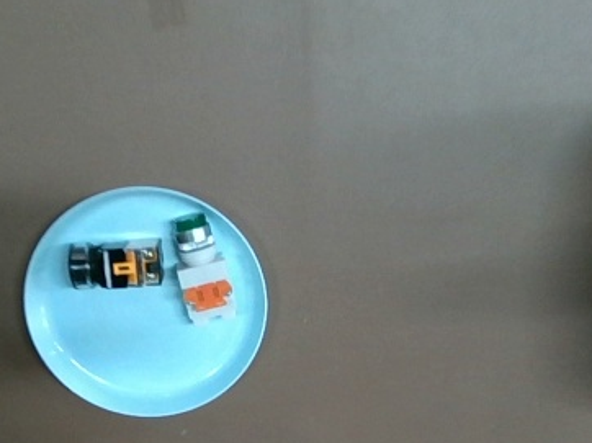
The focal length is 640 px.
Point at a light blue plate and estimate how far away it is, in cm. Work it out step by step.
Position in the image: (128, 349)
Endpoints: (60, 217), (229, 385)
Size in the image = sqrt((229 - 60)^2 + (385 - 217)^2) = 238 px
Actual size ≈ 18.4 cm
Depth = focal length * actual size / size in the image = 640 * 18.4 / 238 = 49.5 cm
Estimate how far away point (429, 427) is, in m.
0.535
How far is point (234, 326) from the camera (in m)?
0.499
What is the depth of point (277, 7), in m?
0.429
